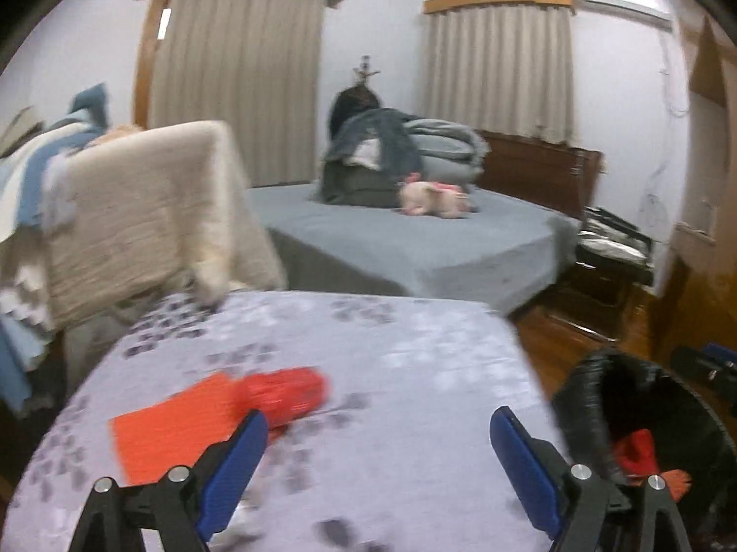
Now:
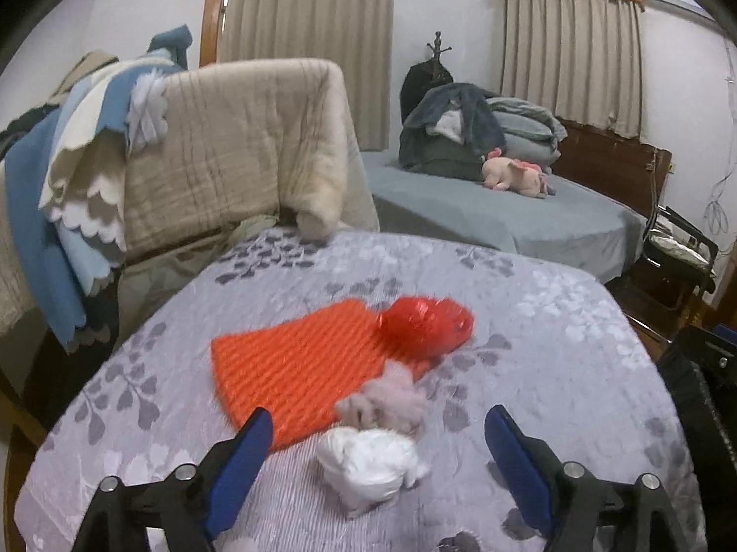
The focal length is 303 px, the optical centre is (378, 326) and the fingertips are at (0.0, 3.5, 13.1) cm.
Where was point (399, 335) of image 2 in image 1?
[251, 408]
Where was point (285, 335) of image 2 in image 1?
[164, 413]
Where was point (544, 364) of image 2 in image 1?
[401, 419]
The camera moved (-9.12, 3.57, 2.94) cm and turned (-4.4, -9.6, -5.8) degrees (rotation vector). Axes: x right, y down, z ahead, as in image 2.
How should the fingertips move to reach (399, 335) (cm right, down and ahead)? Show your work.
In image 1: (251, 408)
Lens distortion: too large to triangulate
Depth ≈ 21.6 cm
Right of the camera = (x − centre x) × depth ÷ focal length = (399 − 378) × 21.6 ÷ 303 = 1.5 cm
Down from the camera = (y − centre y) × depth ÷ focal length = (335 − 326) × 21.6 ÷ 303 = 0.6 cm
From the fingertips = (right, down, depth) − fingertips = (1.5, 0.6, 21.6) − (0.0, 3.5, 13.1) = (1.5, -2.9, 8.5) cm
Would closing now pinch that exact spot? no
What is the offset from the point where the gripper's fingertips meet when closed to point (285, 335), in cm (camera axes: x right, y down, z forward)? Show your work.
In image 1: (164, 413)
Lens distortion: too large to triangulate
Depth ≈ 22.2 cm
Right of the camera ≈ -7.0 cm
Down from the camera ≈ 0.7 cm
From the fingertips = (right, down, depth) − fingertips = (-7.0, 0.7, 22.2) − (0.0, 3.5, 13.1) = (-7.0, -2.8, 9.1) cm
Would closing now pinch that exact spot? no
